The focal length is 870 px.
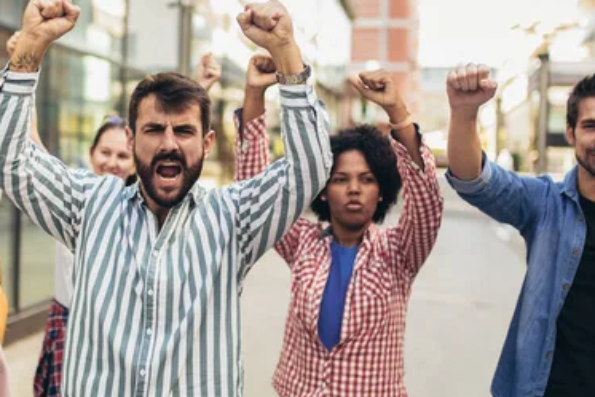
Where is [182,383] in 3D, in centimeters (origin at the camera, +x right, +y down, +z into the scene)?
(-28, 44, 209)

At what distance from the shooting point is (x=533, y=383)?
274 cm

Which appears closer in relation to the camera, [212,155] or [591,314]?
[591,314]

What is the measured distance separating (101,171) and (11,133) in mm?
2280

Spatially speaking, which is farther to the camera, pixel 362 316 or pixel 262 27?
pixel 362 316

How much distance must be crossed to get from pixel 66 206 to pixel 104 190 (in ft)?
0.34

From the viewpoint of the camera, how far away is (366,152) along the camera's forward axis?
294cm

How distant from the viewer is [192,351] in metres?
2.10

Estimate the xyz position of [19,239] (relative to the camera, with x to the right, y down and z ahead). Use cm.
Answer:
(-270, 40, 837)

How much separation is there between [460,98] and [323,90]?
28738mm

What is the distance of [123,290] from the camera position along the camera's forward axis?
2.08m

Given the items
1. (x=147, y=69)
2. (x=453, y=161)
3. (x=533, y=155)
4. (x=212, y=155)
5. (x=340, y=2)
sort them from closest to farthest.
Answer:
(x=453, y=161) → (x=147, y=69) → (x=212, y=155) → (x=533, y=155) → (x=340, y=2)

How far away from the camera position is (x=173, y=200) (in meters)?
2.09

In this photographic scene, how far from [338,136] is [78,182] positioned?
1061mm

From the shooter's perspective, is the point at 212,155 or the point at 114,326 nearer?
the point at 114,326

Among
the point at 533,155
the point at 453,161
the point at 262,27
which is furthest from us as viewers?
the point at 533,155

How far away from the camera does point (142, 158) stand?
2107 millimetres

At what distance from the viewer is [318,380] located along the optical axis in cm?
269

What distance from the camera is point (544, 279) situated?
276 centimetres

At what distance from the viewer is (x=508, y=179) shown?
9.17ft

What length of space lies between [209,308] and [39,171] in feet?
1.80

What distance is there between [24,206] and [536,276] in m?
1.58

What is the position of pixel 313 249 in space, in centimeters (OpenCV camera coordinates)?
(5, 17, 291)
